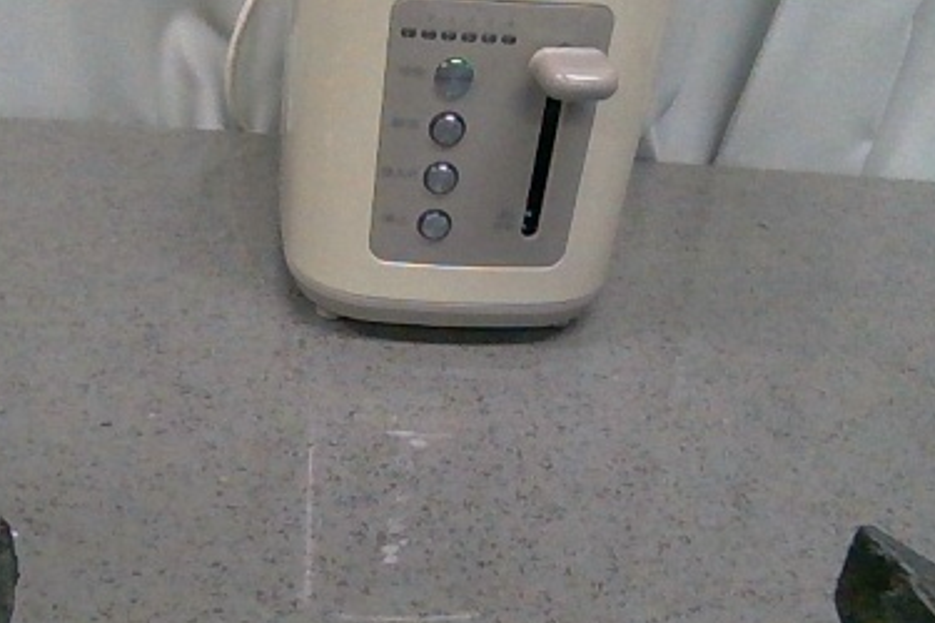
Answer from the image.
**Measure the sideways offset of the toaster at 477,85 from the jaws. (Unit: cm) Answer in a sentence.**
I need to move sideways to line up with the toaster at 477,85, and the move is 4.9cm to the right.

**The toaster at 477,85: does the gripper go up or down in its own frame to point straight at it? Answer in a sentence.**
In the gripper's frame, pointing straight at the toaster at 477,85 requires the gripper to move down.

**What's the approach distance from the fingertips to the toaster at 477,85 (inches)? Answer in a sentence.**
The forward offset of the toaster at 477,85 from the gripper's fingertips along the approach axis is 12.2in.

